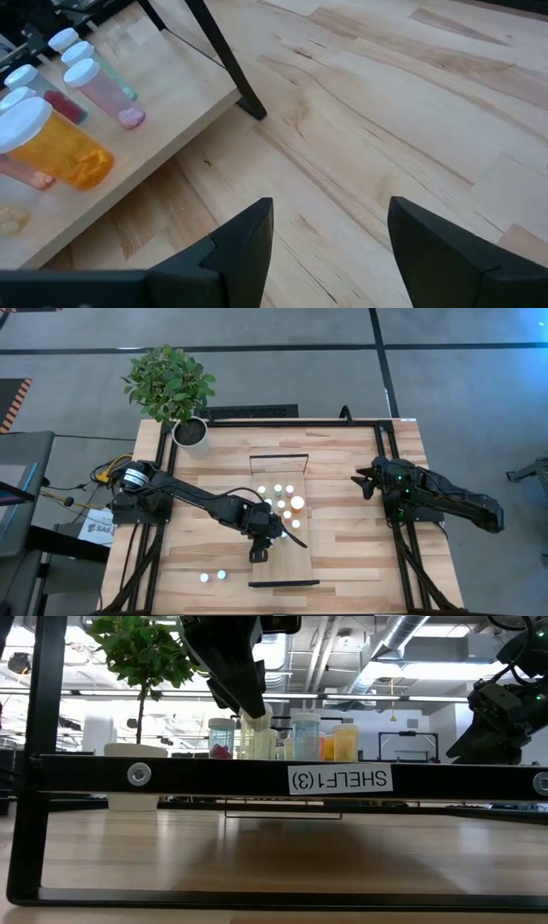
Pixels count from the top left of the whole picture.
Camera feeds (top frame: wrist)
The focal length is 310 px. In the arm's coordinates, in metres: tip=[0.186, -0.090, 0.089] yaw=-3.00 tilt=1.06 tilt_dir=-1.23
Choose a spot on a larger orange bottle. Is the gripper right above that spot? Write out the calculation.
Larger orange bottle: at (51, 141)
Where the gripper would land: (373, 287)
Error right in the image ≈ -0.196 m
Error up in the image ≈ 0.086 m
Image right, in the arm's axes = (cos(yaw), sin(yaw)) = (cos(-3.00), sin(-3.00)) = (-0.990, -0.141)
Image up, in the arm's axes = (-sin(yaw), cos(yaw)) = (0.141, -0.990)
Move = error right * image right + error up * image up = -0.196 * (-0.990, -0.141) + 0.086 * (0.141, -0.990) = (0.206, -0.058) m
Goal = tip + move = (0.186, -0.090) + (0.206, -0.058) = (0.392, -0.148) m
Distance to move = sqrt(0.206^2 + (-0.058)^2) = 0.214 m
Lined up (within 0.02 m)? 0.214 >= 0.02, so no
